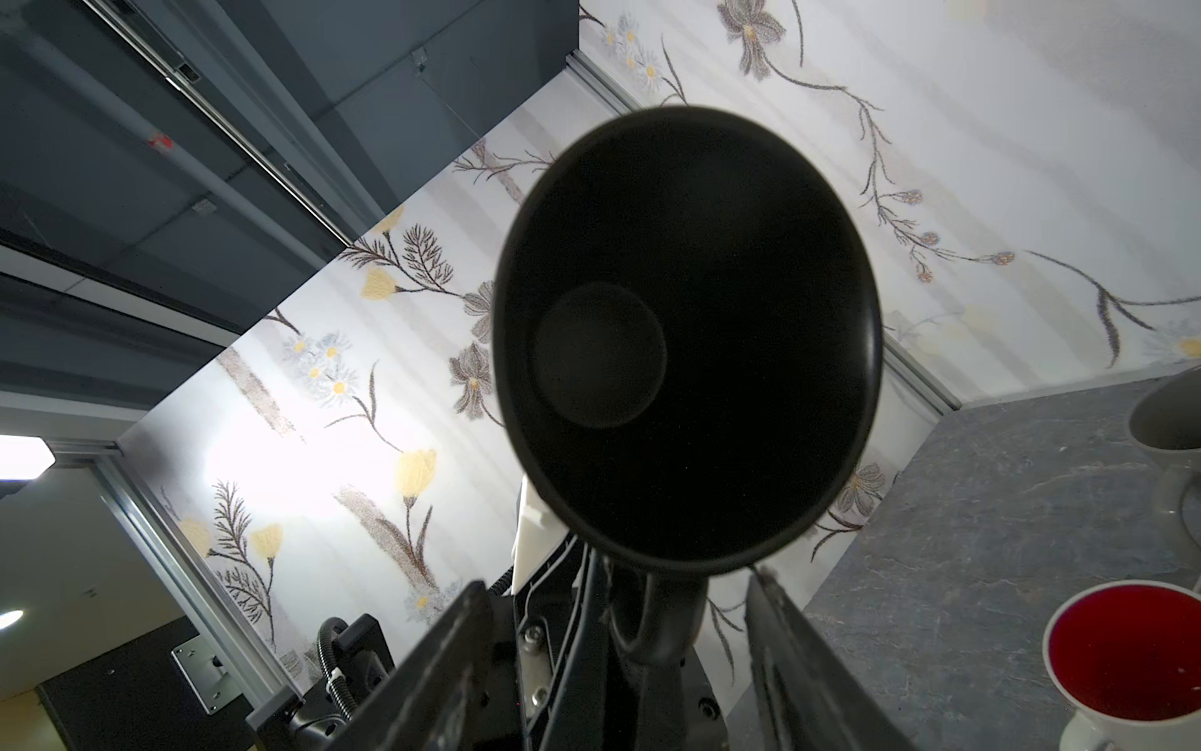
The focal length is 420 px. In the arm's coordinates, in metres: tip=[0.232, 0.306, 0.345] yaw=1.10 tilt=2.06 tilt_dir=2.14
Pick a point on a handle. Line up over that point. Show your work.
Handle: pixel (655, 624)
Where the gripper would land: below the picture
Error right in the picture ~ 0.005 m
Error up in the picture ~ -0.005 m (as if seen from straight overhead; perspective puts the point's pixel above the landing spot)
Picture right, in the arm's axes = (cos(yaw), sin(yaw)) = (cos(1.10), sin(1.10)) = (0.454, 0.891)
Picture up, in the arm's axes = (-sin(yaw), cos(yaw)) = (-0.891, 0.454)
Move = error right * picture right + error up * picture up = 0.005 * (0.454, 0.891) + (-0.005) * (-0.891, 0.454) = (0.007, 0.002) m
New position = tip + move = (0.232, 0.306) + (0.007, 0.002) = (0.239, 0.308) m
Distance to move = sqrt(0.007**2 + 0.002**2) = 0.007 m
Lined up before the move (within 0.02 m)? 0.007 < 0.02, so yes
